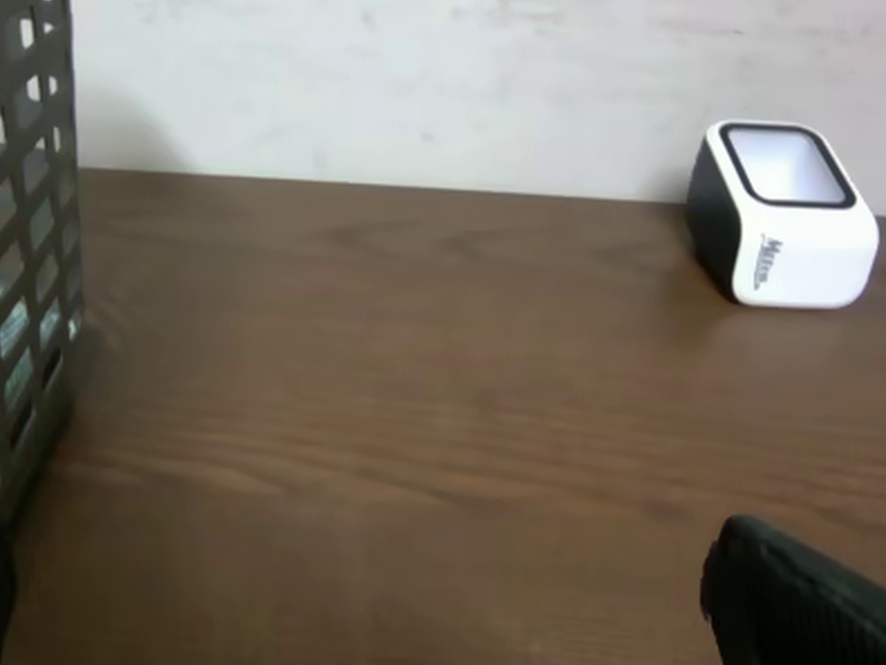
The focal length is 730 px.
Determine the left-right offset of the white barcode scanner from the fingertips. [centimeters] Leave out the unit. Positive means right.
=> +25.7
How far must the end effector move forward until its tips are level with the white barcode scanner in centimeters? Leave out the unit.
=> 34.4
